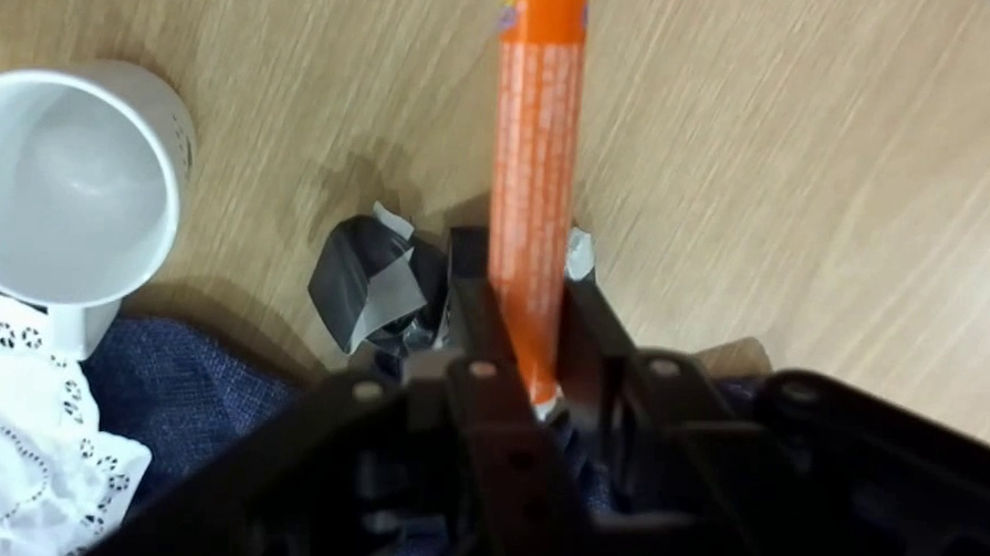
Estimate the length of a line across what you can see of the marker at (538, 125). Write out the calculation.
Physical size ≈ 1.6 cm
Edges: (497, 123), (579, 127)
Size in the image = √((579 - 497)² + (127 - 123)²) = 82 px
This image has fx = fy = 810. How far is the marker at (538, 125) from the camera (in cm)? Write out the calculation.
Distance from the camera = focal length × physical size / size in the image = 810 × 1.6 / 82 = 15.8 cm
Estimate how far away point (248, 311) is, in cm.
42.4
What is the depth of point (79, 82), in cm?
29.0
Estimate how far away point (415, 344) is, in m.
0.398
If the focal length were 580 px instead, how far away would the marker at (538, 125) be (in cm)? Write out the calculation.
Distance from the camera = focal length × physical size / size in the image = 580 × 1.6 / 82 = 11.3 cm
